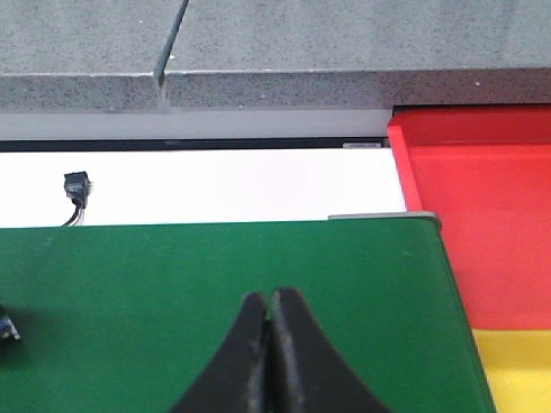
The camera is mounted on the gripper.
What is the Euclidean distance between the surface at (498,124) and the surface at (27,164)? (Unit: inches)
18.4 inches
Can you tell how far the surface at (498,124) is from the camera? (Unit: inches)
21.3 inches
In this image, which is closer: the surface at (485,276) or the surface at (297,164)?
the surface at (485,276)
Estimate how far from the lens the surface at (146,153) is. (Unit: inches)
22.1 inches
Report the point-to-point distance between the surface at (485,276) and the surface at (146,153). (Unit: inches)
13.3 inches
